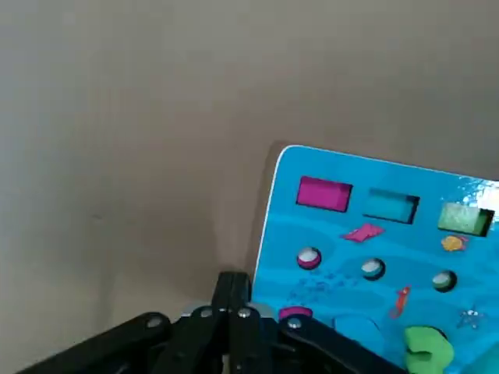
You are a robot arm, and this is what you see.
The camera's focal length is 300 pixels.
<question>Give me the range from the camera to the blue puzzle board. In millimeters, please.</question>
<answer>154</answer>
